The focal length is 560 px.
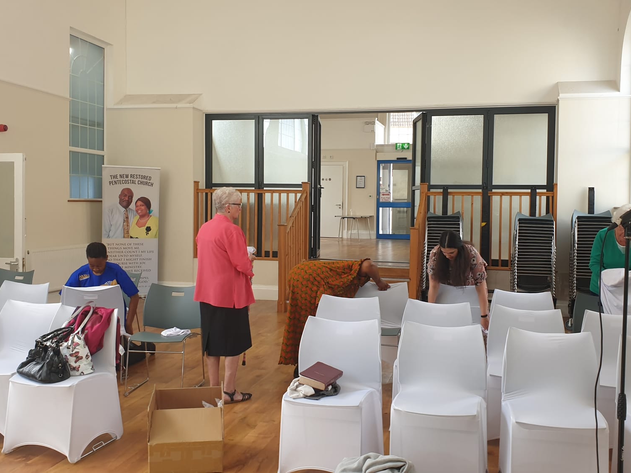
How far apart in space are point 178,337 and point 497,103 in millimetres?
5945

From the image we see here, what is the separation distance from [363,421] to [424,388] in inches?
17.9

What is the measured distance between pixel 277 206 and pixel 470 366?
6.35 meters

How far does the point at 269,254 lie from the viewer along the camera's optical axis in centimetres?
920

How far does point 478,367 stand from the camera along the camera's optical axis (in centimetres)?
325

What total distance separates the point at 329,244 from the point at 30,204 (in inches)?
236

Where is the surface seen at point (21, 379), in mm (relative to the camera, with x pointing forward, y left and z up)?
(3418, 1771, -860)

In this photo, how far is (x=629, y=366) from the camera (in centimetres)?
311

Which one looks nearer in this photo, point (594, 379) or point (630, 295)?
point (594, 379)

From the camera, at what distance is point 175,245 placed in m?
9.20

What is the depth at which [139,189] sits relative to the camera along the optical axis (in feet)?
28.4

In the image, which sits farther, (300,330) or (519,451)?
(300,330)

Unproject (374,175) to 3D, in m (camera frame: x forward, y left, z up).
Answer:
(14.58, -1.52, 1.58)

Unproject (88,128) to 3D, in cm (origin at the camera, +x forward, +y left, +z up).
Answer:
(892, 357, 170)

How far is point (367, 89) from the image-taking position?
8.59 metres

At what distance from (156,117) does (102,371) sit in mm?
6273

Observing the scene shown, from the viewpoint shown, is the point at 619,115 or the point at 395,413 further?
the point at 619,115

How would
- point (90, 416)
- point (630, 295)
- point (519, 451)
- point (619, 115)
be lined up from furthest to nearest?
point (619, 115) > point (630, 295) > point (90, 416) > point (519, 451)

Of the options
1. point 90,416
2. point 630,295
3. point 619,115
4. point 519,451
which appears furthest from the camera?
point 619,115

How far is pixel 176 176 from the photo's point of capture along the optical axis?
9121 mm

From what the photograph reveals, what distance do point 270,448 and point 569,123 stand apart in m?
6.39

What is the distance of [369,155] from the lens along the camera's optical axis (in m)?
14.6

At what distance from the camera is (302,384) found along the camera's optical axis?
10.4ft
